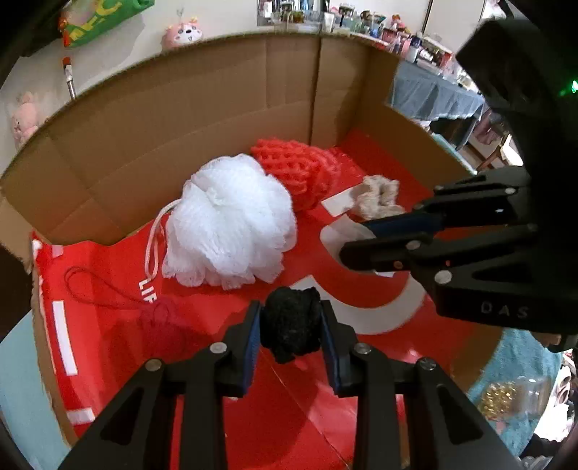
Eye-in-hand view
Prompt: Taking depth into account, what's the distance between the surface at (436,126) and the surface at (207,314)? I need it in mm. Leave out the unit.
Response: 1795

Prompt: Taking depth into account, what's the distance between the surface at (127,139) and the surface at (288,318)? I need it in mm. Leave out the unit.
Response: 158

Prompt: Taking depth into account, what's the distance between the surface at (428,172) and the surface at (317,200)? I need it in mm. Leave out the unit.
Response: 121

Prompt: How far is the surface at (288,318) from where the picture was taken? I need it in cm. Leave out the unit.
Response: 10.1

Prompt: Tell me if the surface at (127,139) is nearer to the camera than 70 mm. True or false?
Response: false

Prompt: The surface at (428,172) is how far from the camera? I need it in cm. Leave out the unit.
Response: 17.9

